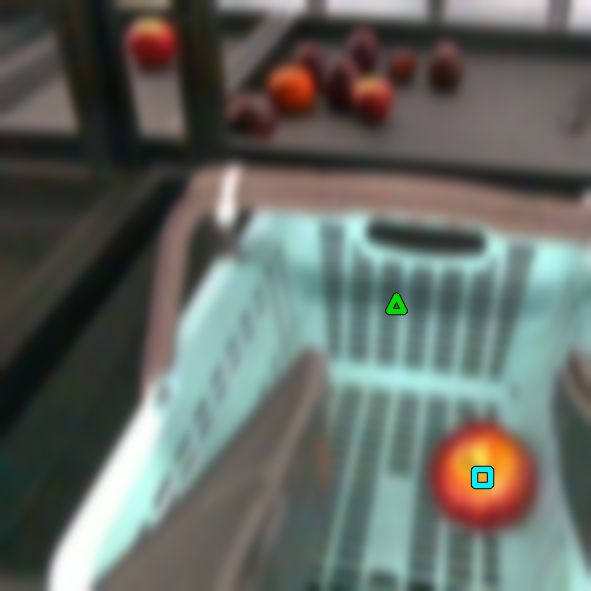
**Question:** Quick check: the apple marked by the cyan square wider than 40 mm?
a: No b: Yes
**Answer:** b

